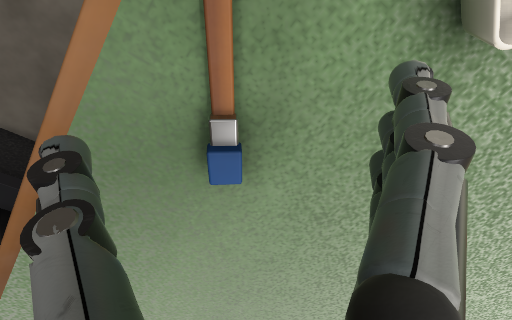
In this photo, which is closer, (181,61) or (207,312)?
(181,61)

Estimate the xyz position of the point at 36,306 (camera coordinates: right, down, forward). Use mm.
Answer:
(-46, 31, 65)

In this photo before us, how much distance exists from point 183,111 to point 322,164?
0.105 meters

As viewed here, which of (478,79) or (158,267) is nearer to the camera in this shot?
(478,79)

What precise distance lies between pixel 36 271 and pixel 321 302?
345 mm

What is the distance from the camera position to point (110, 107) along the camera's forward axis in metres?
0.186

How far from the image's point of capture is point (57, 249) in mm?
72

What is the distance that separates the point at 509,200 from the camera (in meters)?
0.268

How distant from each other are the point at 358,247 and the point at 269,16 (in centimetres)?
22.7

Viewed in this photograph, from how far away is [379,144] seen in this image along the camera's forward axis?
0.219 meters

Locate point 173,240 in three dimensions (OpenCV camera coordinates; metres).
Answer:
(-0.072, 0.070, 0.270)

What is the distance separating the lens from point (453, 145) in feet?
0.223

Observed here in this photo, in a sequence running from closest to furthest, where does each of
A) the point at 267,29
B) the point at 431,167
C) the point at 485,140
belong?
the point at 431,167 → the point at 267,29 → the point at 485,140

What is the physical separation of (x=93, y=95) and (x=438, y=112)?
17.6cm

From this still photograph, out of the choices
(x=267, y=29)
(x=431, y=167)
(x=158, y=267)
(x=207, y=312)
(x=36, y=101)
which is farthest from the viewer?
(x=36, y=101)

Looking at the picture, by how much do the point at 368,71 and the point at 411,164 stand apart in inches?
5.32

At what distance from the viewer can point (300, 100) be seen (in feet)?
0.632

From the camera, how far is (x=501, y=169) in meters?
0.243

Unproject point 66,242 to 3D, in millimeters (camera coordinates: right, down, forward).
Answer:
(-45, 20, 74)

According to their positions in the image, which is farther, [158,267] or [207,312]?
[207,312]

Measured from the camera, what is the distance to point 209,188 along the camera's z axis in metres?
0.234

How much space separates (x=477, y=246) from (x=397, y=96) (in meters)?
0.294

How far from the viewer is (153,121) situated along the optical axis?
19.5 cm
